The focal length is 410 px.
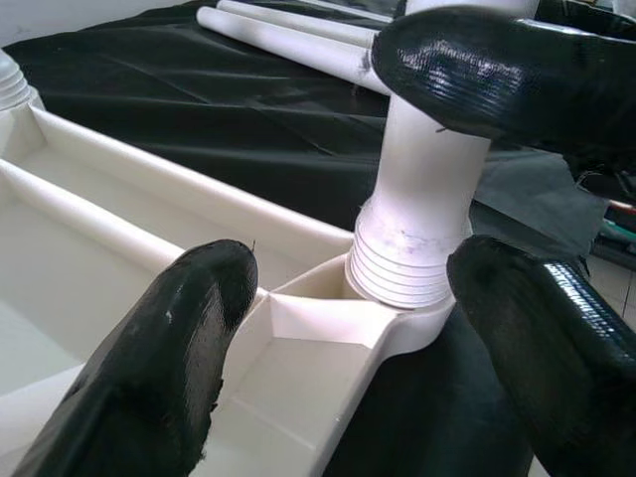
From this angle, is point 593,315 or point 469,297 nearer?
point 593,315

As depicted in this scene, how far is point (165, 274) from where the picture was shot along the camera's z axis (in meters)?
0.075

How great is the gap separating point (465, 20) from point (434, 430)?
0.698 ft

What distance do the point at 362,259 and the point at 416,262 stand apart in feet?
0.098

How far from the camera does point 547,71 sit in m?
0.073

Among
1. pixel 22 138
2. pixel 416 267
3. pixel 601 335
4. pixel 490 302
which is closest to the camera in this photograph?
pixel 601 335

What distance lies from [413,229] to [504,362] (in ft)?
0.392

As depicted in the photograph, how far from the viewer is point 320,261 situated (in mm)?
284

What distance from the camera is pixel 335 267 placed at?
0.248 m

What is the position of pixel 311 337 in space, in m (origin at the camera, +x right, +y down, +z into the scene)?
(-0.005, 0.057, 0.236)

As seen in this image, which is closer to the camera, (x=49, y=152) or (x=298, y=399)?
(x=298, y=399)

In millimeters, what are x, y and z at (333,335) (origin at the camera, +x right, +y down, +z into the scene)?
(8, 55, 233)

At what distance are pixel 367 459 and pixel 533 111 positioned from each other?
0.198 meters

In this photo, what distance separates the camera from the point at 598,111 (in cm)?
7.6

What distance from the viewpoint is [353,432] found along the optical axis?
22.4 centimetres

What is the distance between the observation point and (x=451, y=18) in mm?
79

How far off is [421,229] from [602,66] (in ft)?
0.407

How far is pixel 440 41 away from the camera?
7.8 cm

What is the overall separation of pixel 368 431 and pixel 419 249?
0.107m

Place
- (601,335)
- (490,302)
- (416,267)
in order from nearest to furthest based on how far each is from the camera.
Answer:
(601,335)
(490,302)
(416,267)

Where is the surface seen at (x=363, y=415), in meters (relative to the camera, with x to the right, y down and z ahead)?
(0.025, 0.101, 0.230)

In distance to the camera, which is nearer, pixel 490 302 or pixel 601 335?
pixel 601 335

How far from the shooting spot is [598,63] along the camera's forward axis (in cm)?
7.4
